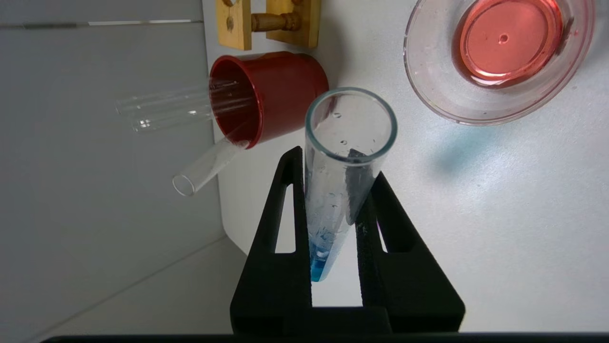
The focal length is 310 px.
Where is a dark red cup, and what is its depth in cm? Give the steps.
Position in the image: (279, 79)
Edges: (266, 53), (272, 138)
Size in the image = √((272 - 266)² + (138 - 53)²) = 85 px
True size ≈ 7.3 cm
Depth = focal length × true size / size in the image = 310 × 7.3 / 85 = 26.6 cm
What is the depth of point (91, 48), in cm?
34.7
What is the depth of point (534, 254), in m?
0.214
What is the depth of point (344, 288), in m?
0.391
